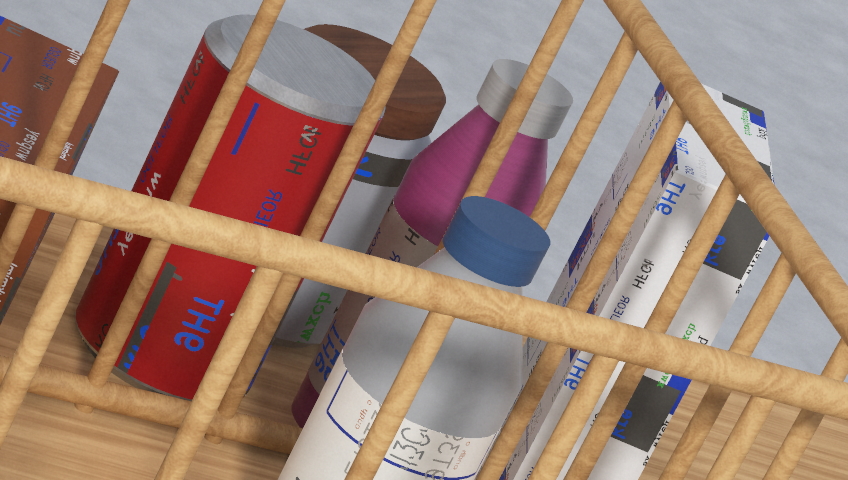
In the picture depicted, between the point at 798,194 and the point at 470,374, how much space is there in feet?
10.965

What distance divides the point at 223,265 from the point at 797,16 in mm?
3865

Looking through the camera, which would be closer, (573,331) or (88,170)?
(573,331)

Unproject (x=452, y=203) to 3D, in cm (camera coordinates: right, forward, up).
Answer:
(1.0, 126.2, 1.2)

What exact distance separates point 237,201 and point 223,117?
5.0 cm

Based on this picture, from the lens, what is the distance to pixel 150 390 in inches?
50.18

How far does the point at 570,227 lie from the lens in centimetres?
403.4

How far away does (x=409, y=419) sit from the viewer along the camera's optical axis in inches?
44.62

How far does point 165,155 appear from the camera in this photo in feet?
4.125

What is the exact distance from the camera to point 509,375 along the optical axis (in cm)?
114.1

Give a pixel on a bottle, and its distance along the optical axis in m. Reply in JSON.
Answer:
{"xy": [456, 377], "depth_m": 1.129}

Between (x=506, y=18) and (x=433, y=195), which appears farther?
(x=506, y=18)

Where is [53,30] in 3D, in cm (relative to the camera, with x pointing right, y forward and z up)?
(-38.2, 388.5, 21.6)

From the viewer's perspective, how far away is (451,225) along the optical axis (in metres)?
1.135

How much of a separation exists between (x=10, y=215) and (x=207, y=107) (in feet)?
0.242

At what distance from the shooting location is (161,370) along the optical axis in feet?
4.167

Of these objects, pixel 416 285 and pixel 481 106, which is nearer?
pixel 416 285

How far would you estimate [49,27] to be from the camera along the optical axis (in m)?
3.887
